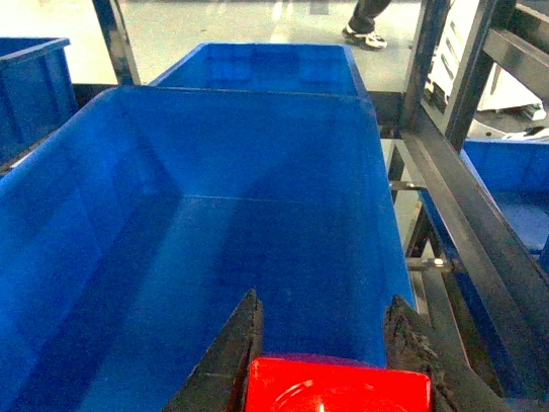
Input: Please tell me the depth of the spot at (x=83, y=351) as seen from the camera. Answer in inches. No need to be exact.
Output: ~16 inches
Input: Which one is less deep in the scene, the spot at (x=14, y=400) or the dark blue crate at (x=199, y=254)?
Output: the spot at (x=14, y=400)
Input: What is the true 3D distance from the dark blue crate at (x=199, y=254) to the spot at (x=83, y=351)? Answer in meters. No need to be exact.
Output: ~0.17 meters
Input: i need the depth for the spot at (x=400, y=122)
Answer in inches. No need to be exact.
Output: ~36 inches
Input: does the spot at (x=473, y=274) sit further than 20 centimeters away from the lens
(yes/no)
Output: yes
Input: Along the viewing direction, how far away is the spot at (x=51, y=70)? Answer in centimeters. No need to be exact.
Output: ~88 centimeters
